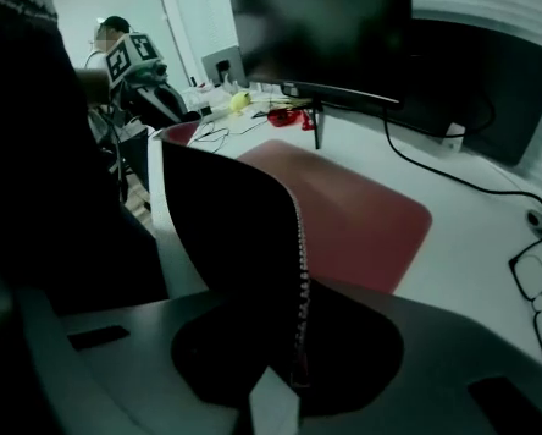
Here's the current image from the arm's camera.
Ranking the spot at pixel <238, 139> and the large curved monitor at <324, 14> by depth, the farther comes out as the spot at pixel <238, 139>.
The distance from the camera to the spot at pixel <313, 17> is 22.1cm.
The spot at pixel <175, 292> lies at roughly 24.3cm from the camera.
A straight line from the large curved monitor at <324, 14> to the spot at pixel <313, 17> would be 3.2cm long.
